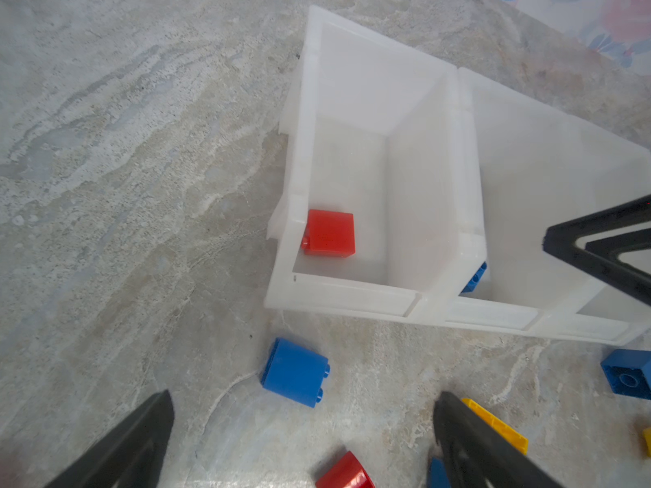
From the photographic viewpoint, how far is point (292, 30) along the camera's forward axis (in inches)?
10.61

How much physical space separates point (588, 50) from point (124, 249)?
28.02 inches

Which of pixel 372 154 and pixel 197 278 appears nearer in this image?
pixel 197 278

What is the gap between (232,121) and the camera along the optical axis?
223mm

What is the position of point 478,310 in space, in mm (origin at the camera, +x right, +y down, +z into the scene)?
(115, 48, 218)

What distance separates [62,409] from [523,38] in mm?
636

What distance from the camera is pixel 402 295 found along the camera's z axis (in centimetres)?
19.4

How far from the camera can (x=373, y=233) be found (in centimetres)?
24.7

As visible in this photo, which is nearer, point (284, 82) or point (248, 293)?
point (248, 293)

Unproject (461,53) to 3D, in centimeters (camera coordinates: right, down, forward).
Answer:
(16.9, -22.5, 36.2)

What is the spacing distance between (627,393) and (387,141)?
349 mm

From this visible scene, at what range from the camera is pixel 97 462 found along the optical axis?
59mm

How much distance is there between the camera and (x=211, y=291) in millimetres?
188

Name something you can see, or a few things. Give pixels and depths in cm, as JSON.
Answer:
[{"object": "stray blue brick", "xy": [295, 371], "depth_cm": 18.2}]

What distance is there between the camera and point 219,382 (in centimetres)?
17.7

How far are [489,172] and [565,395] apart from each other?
22.1cm

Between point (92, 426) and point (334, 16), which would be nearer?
point (92, 426)

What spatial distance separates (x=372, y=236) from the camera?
246mm
